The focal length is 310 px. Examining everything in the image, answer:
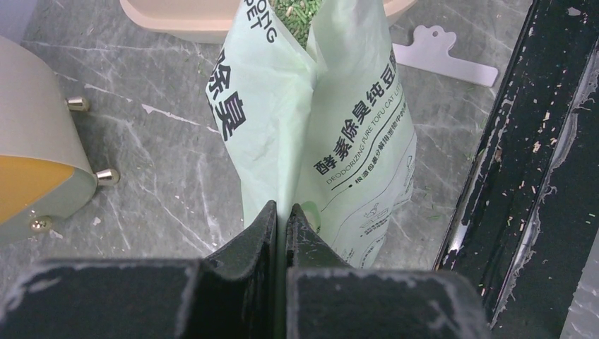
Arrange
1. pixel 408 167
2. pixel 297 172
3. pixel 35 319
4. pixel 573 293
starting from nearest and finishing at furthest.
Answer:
pixel 35 319
pixel 297 172
pixel 408 167
pixel 573 293

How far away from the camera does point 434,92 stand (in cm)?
34.3

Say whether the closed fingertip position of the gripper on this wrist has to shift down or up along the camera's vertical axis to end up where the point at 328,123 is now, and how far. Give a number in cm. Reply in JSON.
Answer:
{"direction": "up", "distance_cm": 4.3}

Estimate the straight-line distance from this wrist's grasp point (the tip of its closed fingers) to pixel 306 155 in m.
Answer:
0.031

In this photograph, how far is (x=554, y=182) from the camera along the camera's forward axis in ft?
0.995

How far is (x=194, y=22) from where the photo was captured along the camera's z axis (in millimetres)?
328

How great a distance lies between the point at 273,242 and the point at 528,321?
1.086 ft

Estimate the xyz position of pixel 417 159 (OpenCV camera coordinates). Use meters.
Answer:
(0.134, -0.013, 0.341)

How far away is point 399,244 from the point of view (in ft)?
1.107

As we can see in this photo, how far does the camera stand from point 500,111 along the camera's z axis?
12.79 inches

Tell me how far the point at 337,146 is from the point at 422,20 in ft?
0.895

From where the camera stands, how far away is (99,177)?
1.347 feet

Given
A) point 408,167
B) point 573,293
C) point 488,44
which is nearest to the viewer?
point 408,167

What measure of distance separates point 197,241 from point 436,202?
0.971 feet

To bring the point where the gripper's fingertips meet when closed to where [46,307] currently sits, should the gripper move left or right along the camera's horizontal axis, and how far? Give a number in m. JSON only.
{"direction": "left", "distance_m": 0.020}

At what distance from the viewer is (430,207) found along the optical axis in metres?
0.334

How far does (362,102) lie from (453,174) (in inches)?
8.42

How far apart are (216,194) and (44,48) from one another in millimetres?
395

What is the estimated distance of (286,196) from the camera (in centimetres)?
12.9

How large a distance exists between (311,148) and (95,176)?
0.347 meters

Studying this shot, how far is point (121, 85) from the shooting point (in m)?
0.448

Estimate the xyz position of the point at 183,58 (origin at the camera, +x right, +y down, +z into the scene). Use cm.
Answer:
(-16.2, -15.8, 42.7)

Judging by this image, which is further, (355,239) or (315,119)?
(355,239)

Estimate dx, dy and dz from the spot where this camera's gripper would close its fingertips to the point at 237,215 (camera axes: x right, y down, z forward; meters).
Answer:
(-0.071, 0.039, 0.237)

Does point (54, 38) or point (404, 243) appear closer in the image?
point (404, 243)

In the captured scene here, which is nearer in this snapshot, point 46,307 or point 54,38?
point 46,307

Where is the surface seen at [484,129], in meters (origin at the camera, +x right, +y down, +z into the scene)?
(0.201, -0.045, 0.328)
